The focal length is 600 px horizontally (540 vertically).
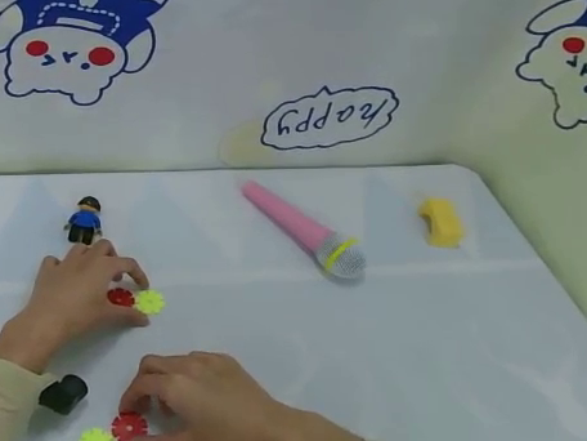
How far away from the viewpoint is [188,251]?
70.4 centimetres

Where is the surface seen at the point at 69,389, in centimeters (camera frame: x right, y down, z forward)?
(-19.7, 17.0, 52.8)

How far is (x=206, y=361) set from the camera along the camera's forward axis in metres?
0.538

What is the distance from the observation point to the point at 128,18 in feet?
1.988

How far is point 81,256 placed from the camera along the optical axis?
592 millimetres

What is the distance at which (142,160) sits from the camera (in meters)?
0.772

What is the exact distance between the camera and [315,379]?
25.60 inches

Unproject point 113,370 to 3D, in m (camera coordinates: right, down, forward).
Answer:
(-0.172, 0.162, 0.579)

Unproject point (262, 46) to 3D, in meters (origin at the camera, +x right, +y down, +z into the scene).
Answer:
(-0.033, -0.220, 0.692)

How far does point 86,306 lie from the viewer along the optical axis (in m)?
0.533

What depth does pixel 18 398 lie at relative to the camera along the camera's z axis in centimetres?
45.6

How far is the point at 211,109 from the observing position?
2.411 feet
